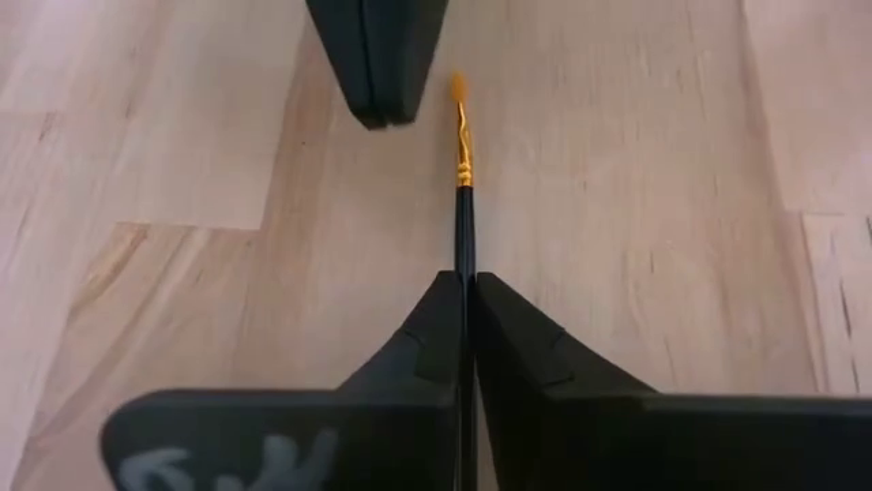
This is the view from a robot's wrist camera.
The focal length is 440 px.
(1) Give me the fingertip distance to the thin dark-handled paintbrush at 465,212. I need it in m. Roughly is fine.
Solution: 0.03 m.
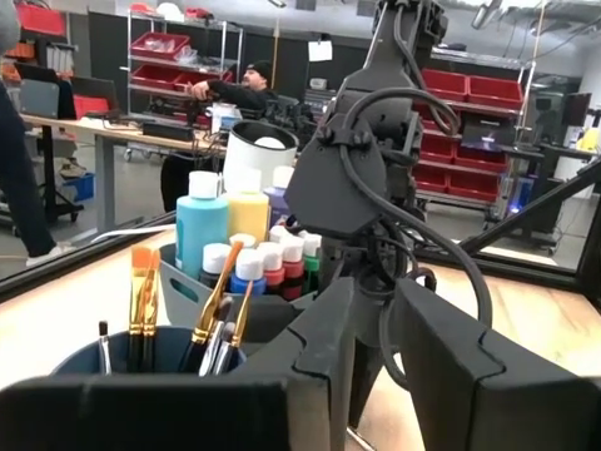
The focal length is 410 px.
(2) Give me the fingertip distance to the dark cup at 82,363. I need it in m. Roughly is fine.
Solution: 0.16 m.
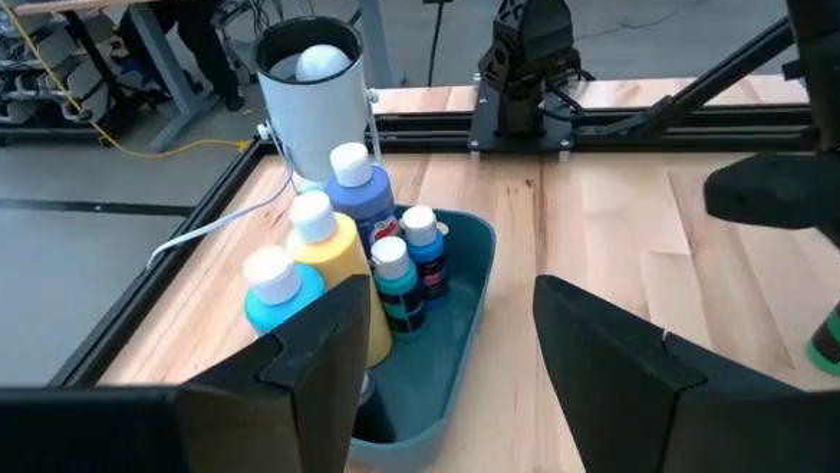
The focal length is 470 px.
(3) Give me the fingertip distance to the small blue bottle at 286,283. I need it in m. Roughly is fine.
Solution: 0.18 m.
